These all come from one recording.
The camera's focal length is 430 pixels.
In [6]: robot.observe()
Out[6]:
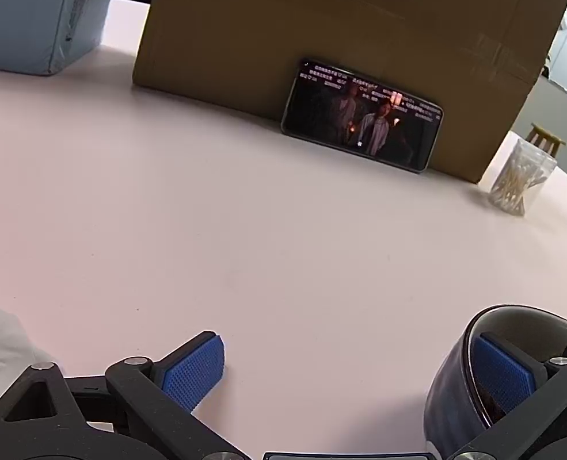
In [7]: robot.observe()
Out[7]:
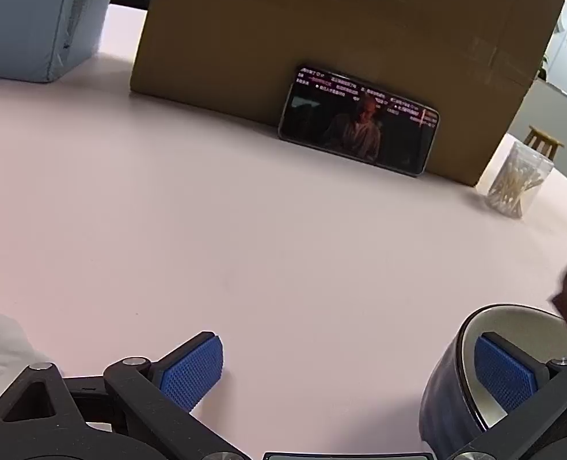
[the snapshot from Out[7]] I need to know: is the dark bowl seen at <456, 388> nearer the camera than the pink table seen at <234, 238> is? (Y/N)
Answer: Y.
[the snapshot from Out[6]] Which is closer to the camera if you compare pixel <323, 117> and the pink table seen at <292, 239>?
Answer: pink table seen at <292, 239>
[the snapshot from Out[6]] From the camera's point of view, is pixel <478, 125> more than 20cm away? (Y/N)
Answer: Y.
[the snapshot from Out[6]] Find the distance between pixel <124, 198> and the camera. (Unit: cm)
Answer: 23.0
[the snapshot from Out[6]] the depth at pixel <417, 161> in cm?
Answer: 41.0
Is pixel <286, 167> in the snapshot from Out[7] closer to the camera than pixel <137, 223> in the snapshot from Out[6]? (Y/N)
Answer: N.
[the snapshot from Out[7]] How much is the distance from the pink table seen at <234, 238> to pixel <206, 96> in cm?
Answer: 20.4
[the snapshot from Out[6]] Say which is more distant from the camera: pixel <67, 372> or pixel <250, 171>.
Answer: pixel <250, 171>
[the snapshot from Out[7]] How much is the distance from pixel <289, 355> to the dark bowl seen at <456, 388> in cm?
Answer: 8.1
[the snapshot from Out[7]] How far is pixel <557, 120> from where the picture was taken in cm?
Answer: 264.5
